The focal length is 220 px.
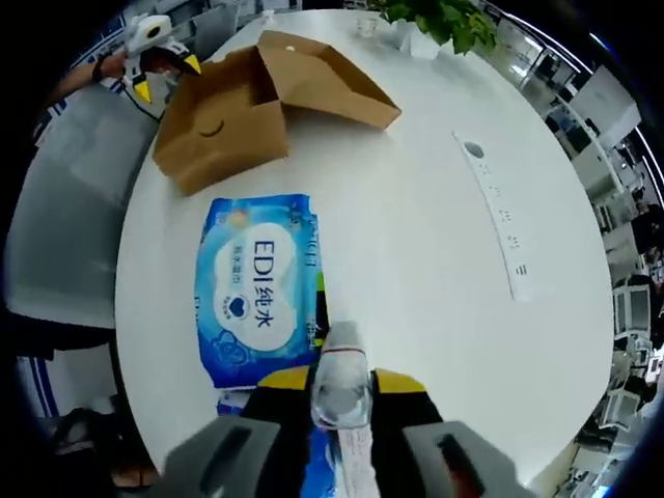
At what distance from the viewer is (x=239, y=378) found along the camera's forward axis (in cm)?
15.7

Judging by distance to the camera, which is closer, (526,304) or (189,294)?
(189,294)

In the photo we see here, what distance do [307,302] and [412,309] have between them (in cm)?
11.1

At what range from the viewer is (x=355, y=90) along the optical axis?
0.907ft

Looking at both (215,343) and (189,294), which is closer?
(215,343)

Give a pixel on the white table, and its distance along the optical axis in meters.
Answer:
(415, 259), 0.231 meters

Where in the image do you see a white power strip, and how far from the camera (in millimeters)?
(498, 223), 254 millimeters

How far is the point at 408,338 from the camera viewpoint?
21.0 cm

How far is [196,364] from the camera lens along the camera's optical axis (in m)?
0.186

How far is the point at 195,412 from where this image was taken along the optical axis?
0.170 metres

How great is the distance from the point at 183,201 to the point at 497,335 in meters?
0.448

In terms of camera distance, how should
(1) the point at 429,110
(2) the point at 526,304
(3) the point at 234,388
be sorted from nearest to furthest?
1. (3) the point at 234,388
2. (2) the point at 526,304
3. (1) the point at 429,110

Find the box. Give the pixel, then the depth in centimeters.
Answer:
[223,119], 16.0 centimeters

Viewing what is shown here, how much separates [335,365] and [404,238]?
0.172 metres

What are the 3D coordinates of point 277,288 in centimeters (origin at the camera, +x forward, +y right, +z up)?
(17.6, -5.3, -1.9)

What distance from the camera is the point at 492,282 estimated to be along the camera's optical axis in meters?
0.231

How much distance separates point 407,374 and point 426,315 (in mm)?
65

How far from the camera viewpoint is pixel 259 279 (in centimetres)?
17.5

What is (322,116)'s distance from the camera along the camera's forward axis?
277mm

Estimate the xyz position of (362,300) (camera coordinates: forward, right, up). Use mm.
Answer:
(217, 21, -34)
